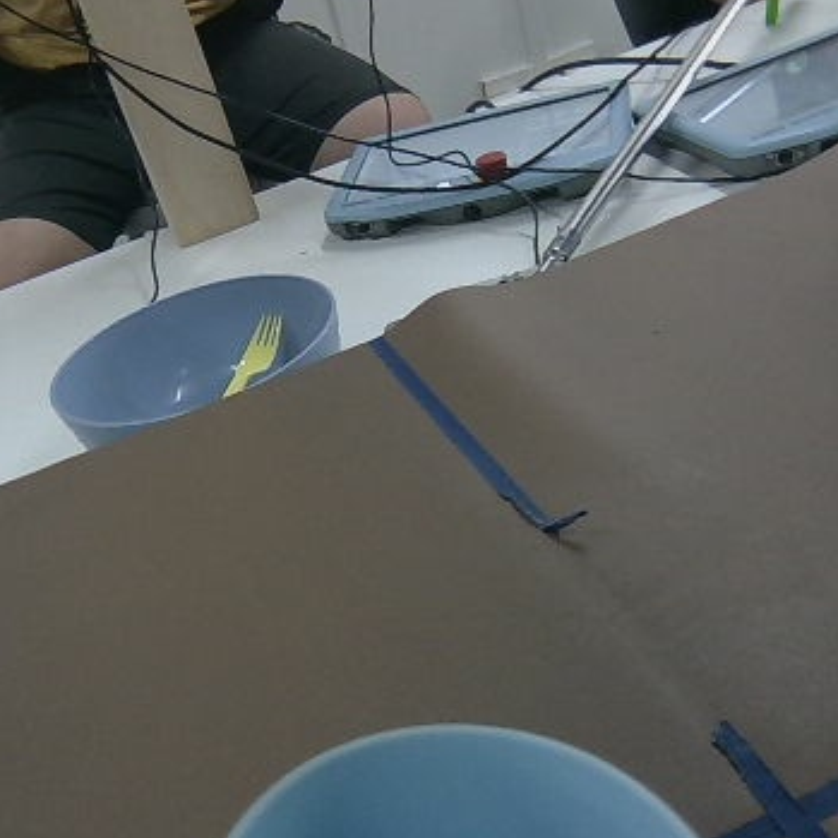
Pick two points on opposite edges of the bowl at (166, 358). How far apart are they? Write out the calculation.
Actual size ~ 19.5 cm
Edges: (52, 405), (329, 294)
Size in the image = sqrt((329 - 52)**2 + (405 - 294)**2) = 298 px
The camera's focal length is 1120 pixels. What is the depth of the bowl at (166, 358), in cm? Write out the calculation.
Depth = focal length * actual size / size in the image = 1120 * 19.5 / 298 = 73.3 cm
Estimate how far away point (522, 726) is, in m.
0.380
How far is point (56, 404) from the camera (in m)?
0.705
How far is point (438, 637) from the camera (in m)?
0.428
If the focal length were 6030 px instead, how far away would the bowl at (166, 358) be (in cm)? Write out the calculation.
Depth = focal length * actual size / size in the image = 6030 * 19.5 / 298 = 394.6 cm
